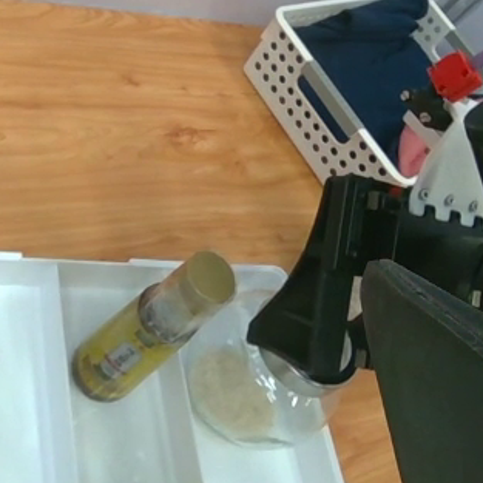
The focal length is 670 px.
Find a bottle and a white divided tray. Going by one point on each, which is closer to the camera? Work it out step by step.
Bottle: at (155, 323), depth ≈ 35.3 cm
White divided tray: at (68, 462), depth ≈ 39.3 cm
Compare the depths: 35.3 < 39.3
Answer: bottle
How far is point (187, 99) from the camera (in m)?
0.636
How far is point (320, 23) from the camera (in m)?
0.694
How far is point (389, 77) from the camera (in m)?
0.718
